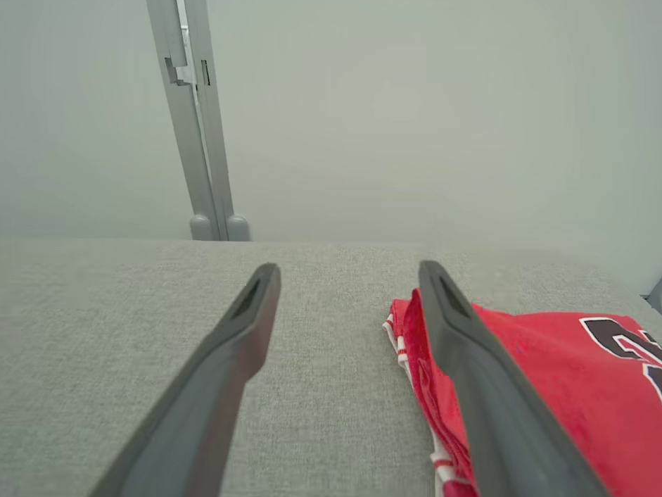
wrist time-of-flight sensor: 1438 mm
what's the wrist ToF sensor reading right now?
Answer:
The wrist ToF sensor reads 1438 mm.
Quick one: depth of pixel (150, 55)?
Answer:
19.8 inches
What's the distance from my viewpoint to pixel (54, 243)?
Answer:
13.7 inches
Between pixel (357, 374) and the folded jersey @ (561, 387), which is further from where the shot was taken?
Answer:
pixel (357, 374)
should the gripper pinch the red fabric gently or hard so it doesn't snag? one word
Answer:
Gently
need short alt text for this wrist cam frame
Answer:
Gripper over folded red cloth on grey surface
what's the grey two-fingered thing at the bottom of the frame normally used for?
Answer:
It's used to grasp and pick up objects.
